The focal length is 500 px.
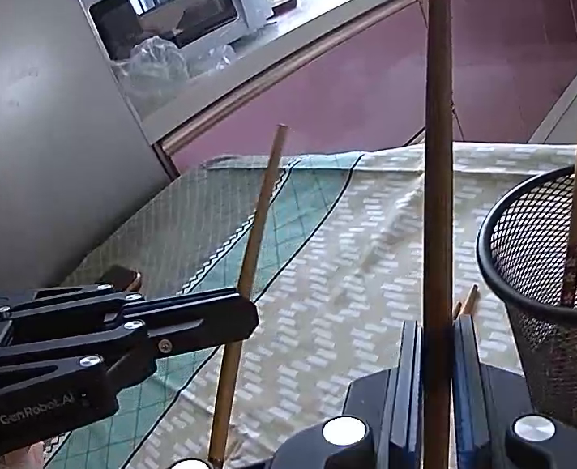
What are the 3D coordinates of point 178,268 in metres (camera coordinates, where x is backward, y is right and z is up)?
(-0.483, -0.109, -0.033)

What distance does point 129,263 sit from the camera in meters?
0.539

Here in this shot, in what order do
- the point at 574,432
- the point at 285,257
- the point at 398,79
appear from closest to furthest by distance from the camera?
the point at 574,432 < the point at 285,257 < the point at 398,79

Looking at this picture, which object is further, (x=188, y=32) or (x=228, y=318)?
(x=188, y=32)

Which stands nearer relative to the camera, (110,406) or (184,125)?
(110,406)

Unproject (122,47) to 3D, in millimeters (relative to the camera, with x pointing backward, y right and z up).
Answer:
(-882, -339, 345)

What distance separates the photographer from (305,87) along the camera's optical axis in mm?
912

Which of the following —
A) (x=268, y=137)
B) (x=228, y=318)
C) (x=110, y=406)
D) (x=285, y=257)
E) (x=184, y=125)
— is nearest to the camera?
(x=110, y=406)

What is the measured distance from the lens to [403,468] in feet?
0.241

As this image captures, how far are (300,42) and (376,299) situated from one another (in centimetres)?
68.7

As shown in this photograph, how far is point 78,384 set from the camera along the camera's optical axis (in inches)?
5.54

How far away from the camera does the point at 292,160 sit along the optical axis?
529 millimetres

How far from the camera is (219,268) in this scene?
446 mm

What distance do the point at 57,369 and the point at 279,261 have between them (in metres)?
0.278

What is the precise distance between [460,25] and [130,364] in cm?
129.3

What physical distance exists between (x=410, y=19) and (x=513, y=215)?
102.0cm

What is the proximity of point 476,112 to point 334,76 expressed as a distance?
55.1cm

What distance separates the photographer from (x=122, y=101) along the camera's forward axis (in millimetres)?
620

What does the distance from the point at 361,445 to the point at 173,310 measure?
12.1 cm

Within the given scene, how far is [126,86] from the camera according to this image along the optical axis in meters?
0.719

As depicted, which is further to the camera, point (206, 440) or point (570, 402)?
point (206, 440)

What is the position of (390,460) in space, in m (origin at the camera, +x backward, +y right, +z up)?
(-0.075, 0.015, -0.037)

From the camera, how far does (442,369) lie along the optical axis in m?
0.104
